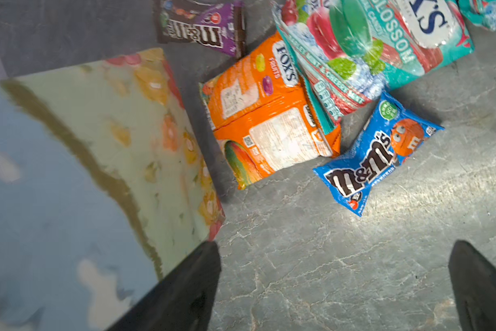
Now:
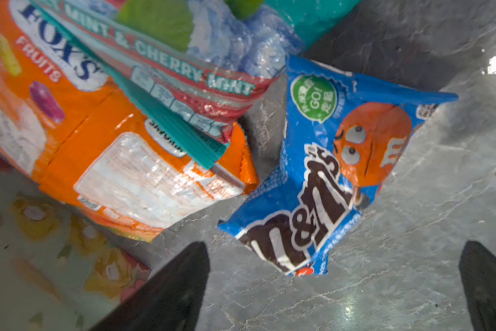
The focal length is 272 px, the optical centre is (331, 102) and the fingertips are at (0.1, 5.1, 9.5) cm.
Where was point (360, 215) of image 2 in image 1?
[394, 168]
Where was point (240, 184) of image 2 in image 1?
[331, 151]
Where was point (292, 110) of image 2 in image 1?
[376, 114]
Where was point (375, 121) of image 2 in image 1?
[409, 126]
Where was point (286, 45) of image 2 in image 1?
[383, 88]
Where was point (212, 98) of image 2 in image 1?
[345, 101]
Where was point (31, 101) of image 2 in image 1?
[260, 83]
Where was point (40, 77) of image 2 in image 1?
[270, 74]
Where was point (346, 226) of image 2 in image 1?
[386, 173]
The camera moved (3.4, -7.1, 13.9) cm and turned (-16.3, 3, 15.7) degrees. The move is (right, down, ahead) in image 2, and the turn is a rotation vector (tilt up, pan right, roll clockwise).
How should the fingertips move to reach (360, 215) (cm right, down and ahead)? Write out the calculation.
Same point in image 1: (394, 168)
Lens distortion: small
With the camera's turn undone = (394, 168) rotated by (16.3, -3, -15.7) degrees = (383, 73)
Disparity in y = 73 − 215 = -142 px
Pixels from centre = 73 − 102 = -29 px
Depth = (focal length × move down − pixels from centre × move ahead) / disparity = (272 × (-7.1) − (-29) × 13.9) / (-142) = (-1931.2 − (-403.1)) / (-142) = -1528.1 / (-142) = 10.8 cm
Right of the camera ≈ 1.1 cm
Down from the camera ≈ 4.2 cm
From the fingertips = (right, down, depth) − fingertips = (1.1, 4.2, 10.8) − (0.1, 5.1, 9.5) = (1.0, -0.9, 1.3) cm
Would the fingertips close on that exact spot? no
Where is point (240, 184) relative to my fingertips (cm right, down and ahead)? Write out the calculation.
Same point in image 1: (331, 151)
Lens distortion: small
With the camera's turn undone = (331, 151) rotated by (16.3, -3, -15.7) degrees = (319, 74)
Disparity in y = 74 − 184 = -110 px
Pixels from centre = 74 − 102 = -28 px
Depth = (focal length × move down − pixels from centre × move ahead) / disparity = (272 × (-7.1) − (-28) × 13.9) / (-110) = (-1931.2 − (-389.2)) / (-110) = -1542 / (-110) = 14.0 cm
Right of the camera ≈ -4.7 cm
Down from the camera ≈ 3.9 cm
From the fingertips = (right, down, depth) − fingertips = (-4.7, 3.9, 14.0) − (0.1, 5.1, 9.5) = (-4.8, -1.2, 4.5) cm
Would the fingertips close on that exact spot? no
